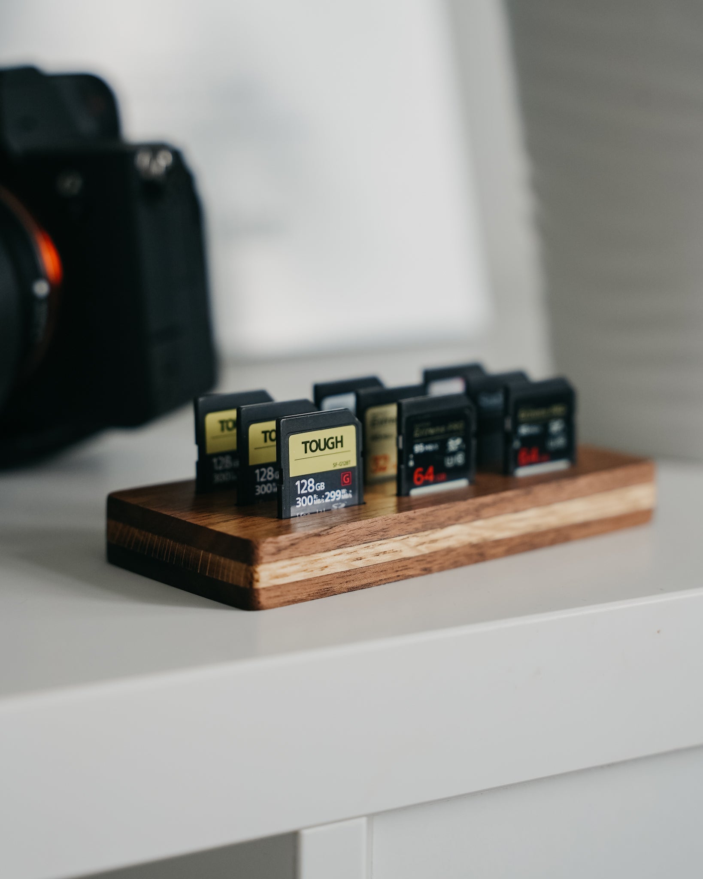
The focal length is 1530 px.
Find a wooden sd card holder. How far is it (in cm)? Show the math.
Location: (366, 529)
Edges: (107, 556), (652, 498)
Size in pixels = sqrt((652 - 107)**2 + (556 - 498)**2) = 548 px
Actual size ~ 14.9 cm
Distance = focal length * actual size / size in pixels = 1530 * 14.9 / 548 = 41.6 cm
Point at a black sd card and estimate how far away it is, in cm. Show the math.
Location: (319, 462)
Edges: (304, 515), (330, 410)
Size in pixels = sqrt((330 - 304)**2 + (515 - 410)**2) = 108 px
Actual size ~ 2.9 cm
Distance = focal length * actual size / size in pixels = 1530 * 2.9 / 108 = 41.1 cm
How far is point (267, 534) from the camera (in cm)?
39.1
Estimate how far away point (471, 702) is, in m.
0.378
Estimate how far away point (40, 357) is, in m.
0.549
